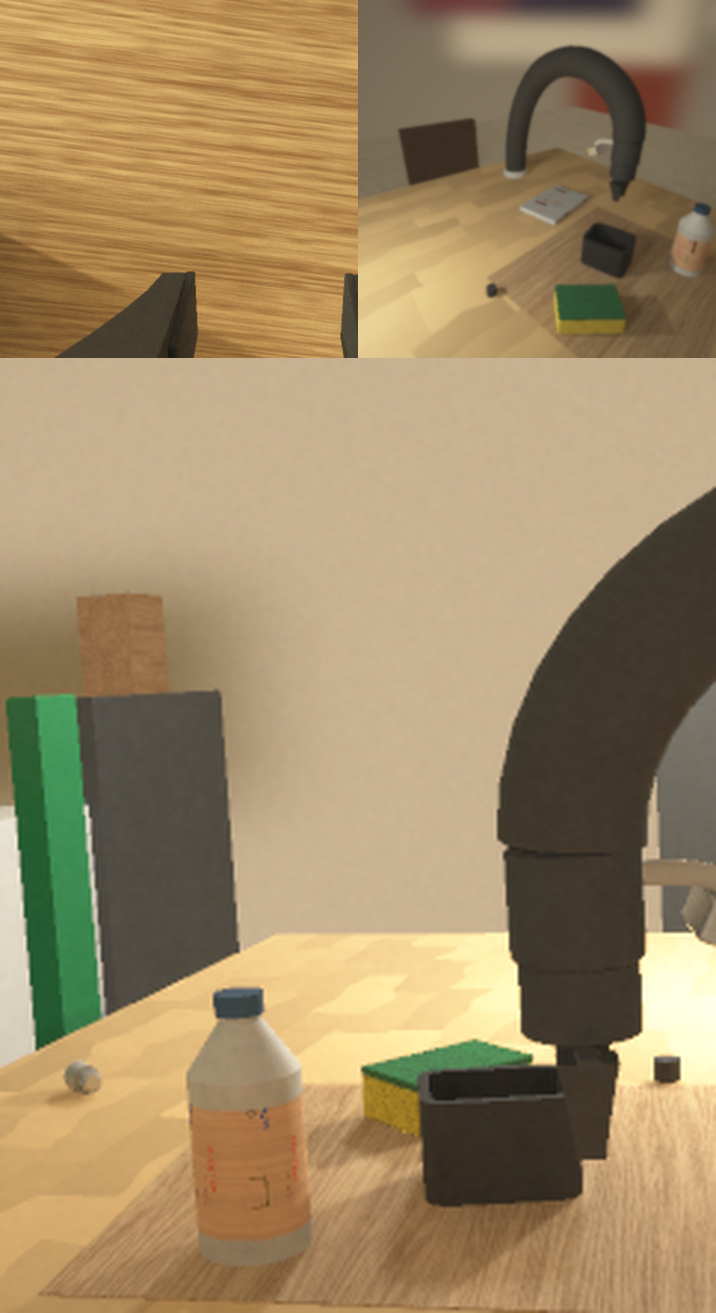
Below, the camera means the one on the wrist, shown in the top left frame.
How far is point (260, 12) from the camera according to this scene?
0.590 ft

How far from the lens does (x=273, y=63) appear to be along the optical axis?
0.18 meters

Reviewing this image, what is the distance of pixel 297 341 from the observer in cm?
21.7

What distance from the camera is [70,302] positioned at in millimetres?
225

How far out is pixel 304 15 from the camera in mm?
178

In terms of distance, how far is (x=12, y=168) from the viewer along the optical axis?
210mm
